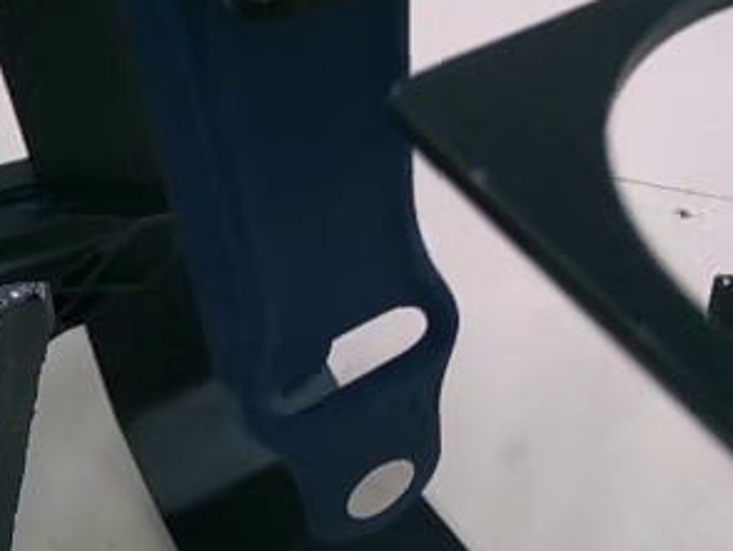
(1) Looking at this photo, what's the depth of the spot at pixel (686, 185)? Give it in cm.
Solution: around 29.1 cm
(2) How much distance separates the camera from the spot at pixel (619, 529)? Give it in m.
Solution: around 0.214 m
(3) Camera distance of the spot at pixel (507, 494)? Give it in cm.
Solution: around 22.0 cm
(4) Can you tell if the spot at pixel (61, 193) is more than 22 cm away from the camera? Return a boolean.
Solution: false
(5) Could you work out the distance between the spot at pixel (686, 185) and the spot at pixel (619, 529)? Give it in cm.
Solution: around 11.8 cm
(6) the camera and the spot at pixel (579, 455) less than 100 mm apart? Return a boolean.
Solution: false
